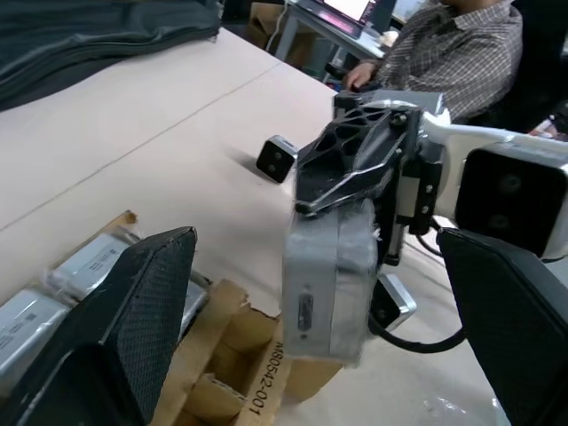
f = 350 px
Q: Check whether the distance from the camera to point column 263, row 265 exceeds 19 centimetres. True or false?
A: true
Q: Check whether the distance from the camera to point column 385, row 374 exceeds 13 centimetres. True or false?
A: true
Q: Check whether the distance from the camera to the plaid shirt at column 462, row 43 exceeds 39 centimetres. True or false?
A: true
